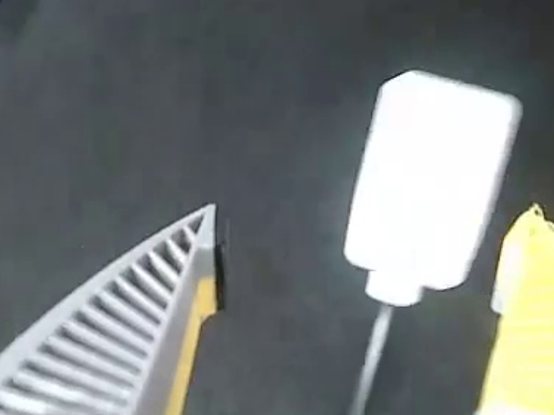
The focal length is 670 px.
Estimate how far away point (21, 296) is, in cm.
21.0
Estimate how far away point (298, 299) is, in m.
0.194
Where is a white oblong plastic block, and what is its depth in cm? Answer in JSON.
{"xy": [441, 134], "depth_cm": 17.3}
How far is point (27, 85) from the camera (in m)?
0.210
